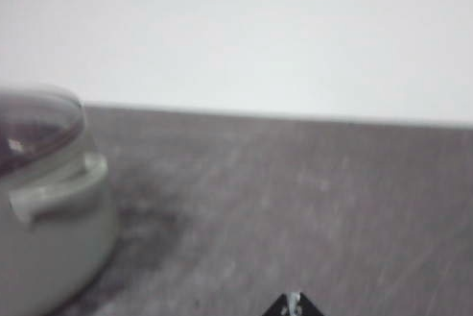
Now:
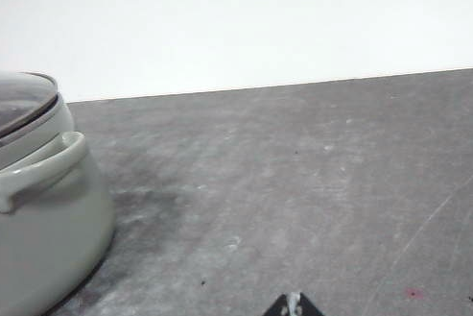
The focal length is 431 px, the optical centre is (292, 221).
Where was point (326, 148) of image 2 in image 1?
[322, 185]
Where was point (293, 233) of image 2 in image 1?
[285, 266]
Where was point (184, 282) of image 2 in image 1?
[179, 301]
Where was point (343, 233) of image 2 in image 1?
[332, 272]
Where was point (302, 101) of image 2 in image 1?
[303, 135]
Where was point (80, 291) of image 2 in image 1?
[79, 300]
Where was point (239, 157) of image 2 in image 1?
[239, 183]
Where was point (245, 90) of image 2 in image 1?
[249, 117]
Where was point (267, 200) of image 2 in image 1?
[263, 230]
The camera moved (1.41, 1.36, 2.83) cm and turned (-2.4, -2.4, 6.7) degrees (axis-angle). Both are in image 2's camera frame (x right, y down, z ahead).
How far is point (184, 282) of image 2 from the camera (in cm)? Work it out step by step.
In image 1: (179, 301)
Lens distortion: small
With the camera's turn undone = (179, 301) rotated by (2.4, 2.4, -6.7) degrees = (208, 293)
Disparity in x = 208 - 184 = 24 px
Pixels from centre = 208 - 292 = -84 px
Depth = (focal length * move right - pixels from centre * move ahead) / disparity = (431 * 1.41 - (-84) * 2.83) / 24 = (607.71 - (-237.72)) / 24 = 845.43 / 24 = 35.2 cm
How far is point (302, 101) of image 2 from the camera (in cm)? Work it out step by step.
In image 1: (303, 135)
Lens distortion: small
With the camera's turn undone = (303, 135) rotated by (2.4, 2.4, -6.7) degrees = (310, 114)
Disparity in y = 114 - 101 = 13 px
Pixels from centre = 114 - 221 = -107 px
Depth = (focal length * move down - pixels from centre * move ahead) / disparity = (431 * 1.36 - (-107) * 2.83) / 13 = (586.16 - (-302.81)) / 13 = 888.97 / 13 = 68.4 cm
